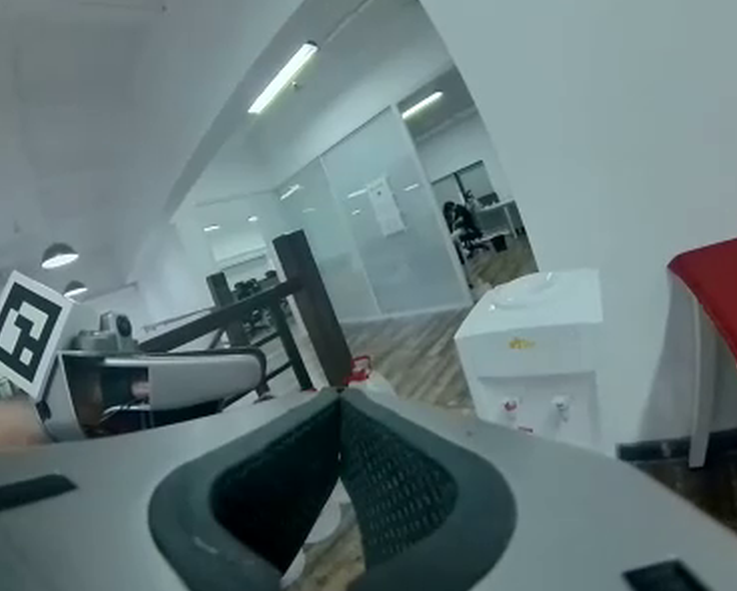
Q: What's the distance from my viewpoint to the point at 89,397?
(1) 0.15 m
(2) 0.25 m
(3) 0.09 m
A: (1) 0.15 m
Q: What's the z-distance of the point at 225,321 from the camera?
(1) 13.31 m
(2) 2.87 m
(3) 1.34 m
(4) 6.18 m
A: (3) 1.34 m
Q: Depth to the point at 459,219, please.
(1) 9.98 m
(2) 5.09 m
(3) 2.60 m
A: (2) 5.09 m
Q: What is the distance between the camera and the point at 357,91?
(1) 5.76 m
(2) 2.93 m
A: (2) 2.93 m
